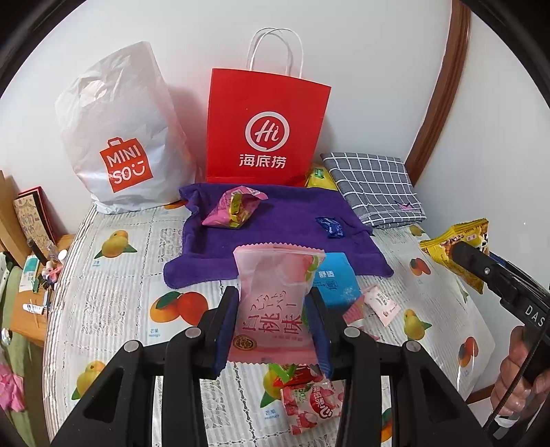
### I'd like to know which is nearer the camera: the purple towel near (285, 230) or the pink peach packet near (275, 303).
the pink peach packet

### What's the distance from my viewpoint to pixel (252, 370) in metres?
~0.215 m

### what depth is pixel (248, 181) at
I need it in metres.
~0.436 m

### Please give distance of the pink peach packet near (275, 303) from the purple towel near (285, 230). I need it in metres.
~0.299 m

